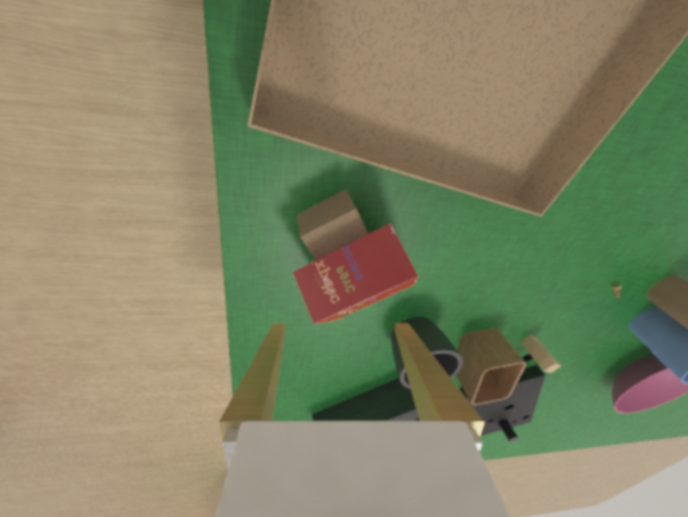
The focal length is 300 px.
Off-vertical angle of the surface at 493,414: 89°
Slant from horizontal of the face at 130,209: 0°
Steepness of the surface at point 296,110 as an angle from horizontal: 0°
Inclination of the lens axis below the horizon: 52°
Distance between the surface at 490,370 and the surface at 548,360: 3.2 in
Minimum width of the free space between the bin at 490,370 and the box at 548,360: 1.7 in
